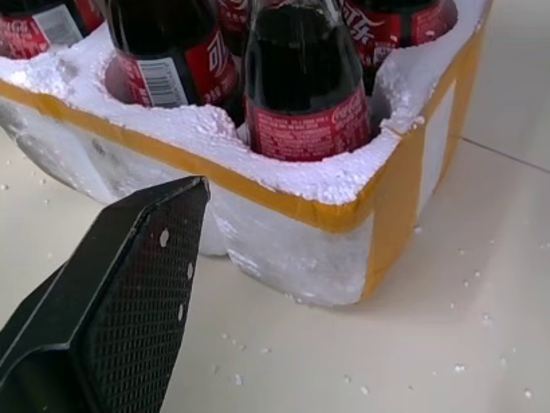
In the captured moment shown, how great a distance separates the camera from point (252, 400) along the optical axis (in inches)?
9.82

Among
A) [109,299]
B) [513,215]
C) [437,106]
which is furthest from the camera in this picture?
[513,215]

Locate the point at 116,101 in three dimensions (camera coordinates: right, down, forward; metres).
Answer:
(-0.068, -0.046, 0.230)

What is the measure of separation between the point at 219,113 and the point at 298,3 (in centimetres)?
6.5

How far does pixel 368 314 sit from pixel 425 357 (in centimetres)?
3.5

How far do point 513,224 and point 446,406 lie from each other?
0.113 metres

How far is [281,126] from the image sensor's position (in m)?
0.192

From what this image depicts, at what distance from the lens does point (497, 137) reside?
0.332 metres

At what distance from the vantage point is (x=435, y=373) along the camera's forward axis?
0.809 ft

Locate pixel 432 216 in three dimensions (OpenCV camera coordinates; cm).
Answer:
(9.1, 0.6, 29.9)

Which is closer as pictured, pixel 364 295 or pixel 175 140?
pixel 175 140

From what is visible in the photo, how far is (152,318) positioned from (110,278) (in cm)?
1.2

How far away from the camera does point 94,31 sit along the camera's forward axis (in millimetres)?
267

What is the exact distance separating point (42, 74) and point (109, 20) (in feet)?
0.143

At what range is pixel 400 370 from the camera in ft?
0.819

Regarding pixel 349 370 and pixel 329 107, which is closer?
pixel 329 107

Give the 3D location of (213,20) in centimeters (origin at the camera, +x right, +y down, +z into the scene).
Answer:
(-2.6, -8.1, 22.7)

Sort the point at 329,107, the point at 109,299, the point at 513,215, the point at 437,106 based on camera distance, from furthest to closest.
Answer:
the point at 513,215 → the point at 437,106 → the point at 329,107 → the point at 109,299

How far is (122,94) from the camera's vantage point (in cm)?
24.4

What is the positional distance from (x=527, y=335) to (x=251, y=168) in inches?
6.38

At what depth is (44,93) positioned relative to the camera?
0.237 meters

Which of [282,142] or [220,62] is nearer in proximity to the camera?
[282,142]

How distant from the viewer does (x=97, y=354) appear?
0.063 m
